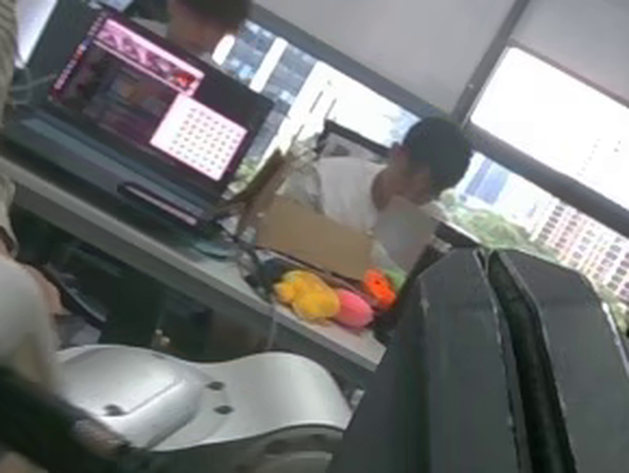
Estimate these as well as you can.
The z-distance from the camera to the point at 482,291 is 3.1 in.
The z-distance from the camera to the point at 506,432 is 2.6 in.
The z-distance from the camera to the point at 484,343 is 2.9 in.
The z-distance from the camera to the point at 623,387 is 2.7 in.
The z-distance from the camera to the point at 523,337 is 2.9 in.
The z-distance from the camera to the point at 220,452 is 9.7 in.
